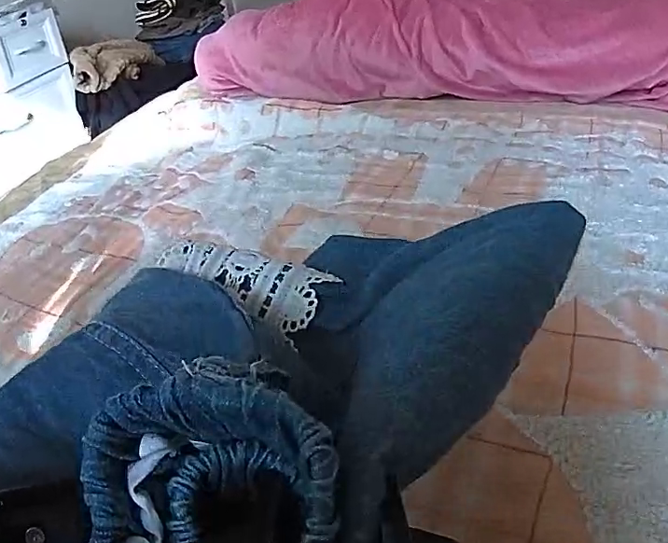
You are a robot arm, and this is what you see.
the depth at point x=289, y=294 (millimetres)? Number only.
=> 190
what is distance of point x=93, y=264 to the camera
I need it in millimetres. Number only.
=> 450
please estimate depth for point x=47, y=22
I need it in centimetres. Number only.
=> 144.7
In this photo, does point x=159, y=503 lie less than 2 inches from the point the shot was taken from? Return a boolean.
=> False
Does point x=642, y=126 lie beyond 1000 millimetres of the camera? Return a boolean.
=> False
